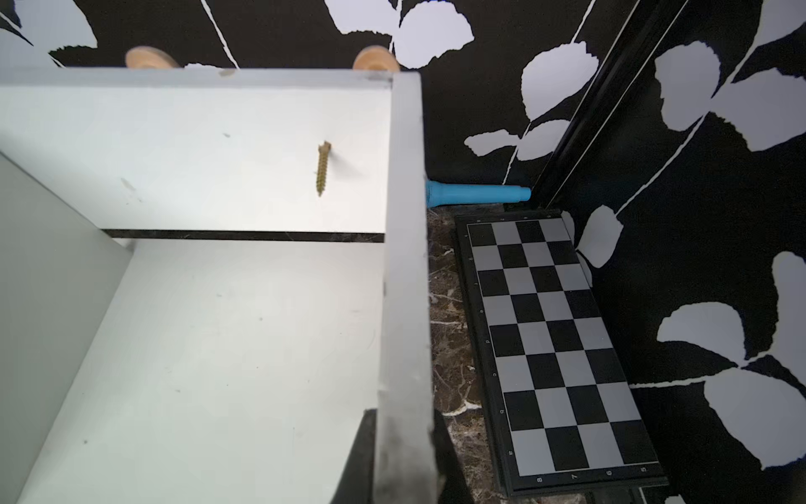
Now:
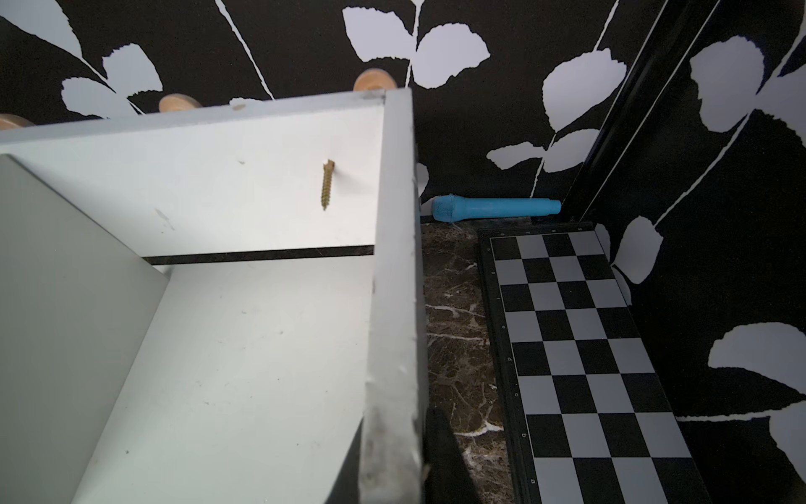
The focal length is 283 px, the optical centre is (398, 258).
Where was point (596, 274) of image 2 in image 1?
[563, 259]
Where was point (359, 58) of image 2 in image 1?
[338, 29]
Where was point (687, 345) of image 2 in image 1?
[640, 322]
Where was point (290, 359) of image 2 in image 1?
[285, 360]
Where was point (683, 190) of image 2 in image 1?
[643, 182]
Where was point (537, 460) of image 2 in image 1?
[513, 433]
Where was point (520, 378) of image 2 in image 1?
[497, 359]
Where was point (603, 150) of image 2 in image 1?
[572, 141]
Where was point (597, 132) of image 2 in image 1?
[567, 124]
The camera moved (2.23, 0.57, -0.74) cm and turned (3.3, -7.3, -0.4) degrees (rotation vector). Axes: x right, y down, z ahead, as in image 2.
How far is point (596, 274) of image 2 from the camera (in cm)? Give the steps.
In image 1: (563, 259)
Lens distortion: small
With the camera's turn undone = (563, 259) rotated by (-3.3, 7.3, 0.4) degrees = (616, 278)
Disparity in x = 616 - 596 = 20 px
Pixels from centre = 616 - 398 = 218 px
Depth = (focal length * move right - pixels from centre * move ahead) / disparity = (283 * 2.23 - 218 * (-0.74)) / 20 = (631.09 - (-161.32)) / 20 = 792.41 / 20 = 39.6 cm
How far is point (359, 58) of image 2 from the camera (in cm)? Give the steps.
In image 1: (338, 29)
Lens distortion: small, but non-square pixels can throw off triangulation
Estimated depth ~ 33.3 cm
